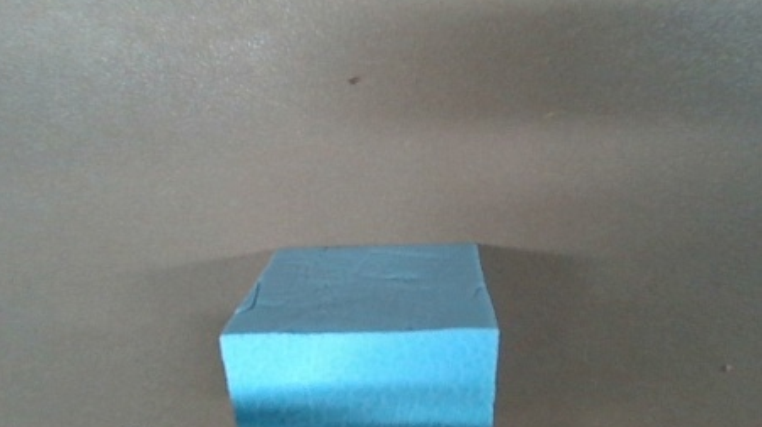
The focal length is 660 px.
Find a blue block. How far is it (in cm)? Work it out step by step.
Position in the image: (360, 350)
Opposite edges: (234, 404), (492, 404)
Size in the image = 492 - 234 = 258 px
Physical size ≈ 5.3 cm
Distance from the camera = focal length × physical size / size in the image = 660 × 5.3 / 258 = 13.6 cm
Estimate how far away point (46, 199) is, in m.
0.189
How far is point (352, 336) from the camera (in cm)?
12.9
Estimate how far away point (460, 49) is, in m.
0.173
